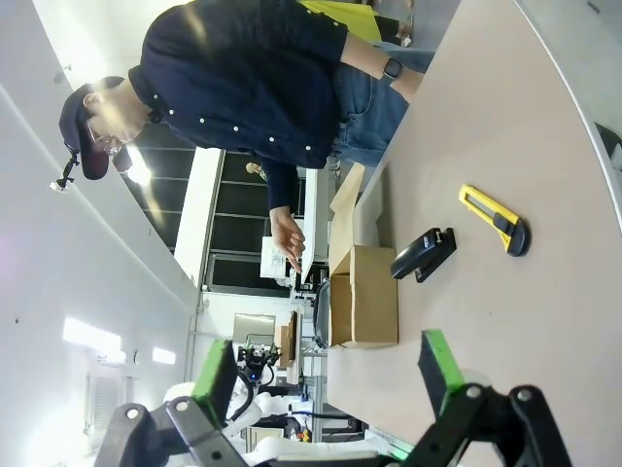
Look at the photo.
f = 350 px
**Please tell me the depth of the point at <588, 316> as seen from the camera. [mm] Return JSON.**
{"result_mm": 207}

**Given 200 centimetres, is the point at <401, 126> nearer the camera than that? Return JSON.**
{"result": true}

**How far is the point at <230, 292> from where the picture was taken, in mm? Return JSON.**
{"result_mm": 6221}

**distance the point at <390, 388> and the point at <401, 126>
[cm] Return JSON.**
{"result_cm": 51}

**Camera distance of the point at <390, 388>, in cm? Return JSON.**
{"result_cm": 62}

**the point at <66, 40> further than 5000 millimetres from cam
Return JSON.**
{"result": false}

